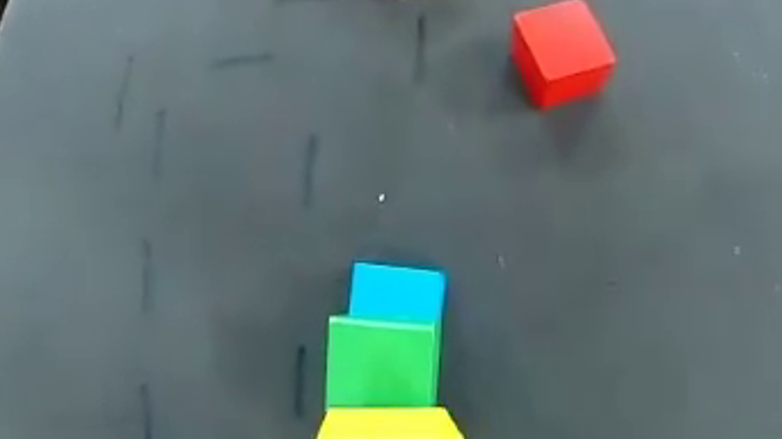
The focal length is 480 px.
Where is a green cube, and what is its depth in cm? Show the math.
Position in the image: (378, 362)
Opposite edges: (328, 362), (437, 362)
Size in pixels = 437 - 328 = 109 px
True size ~ 3.1 cm
Distance from the camera = focal length * true size / size in pixels = 480 * 3.1 / 109 = 13.7 cm
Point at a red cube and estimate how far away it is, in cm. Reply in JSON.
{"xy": [561, 46], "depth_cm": 15.3}
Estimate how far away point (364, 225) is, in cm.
19.6
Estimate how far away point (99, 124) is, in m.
0.226
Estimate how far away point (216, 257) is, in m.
0.208
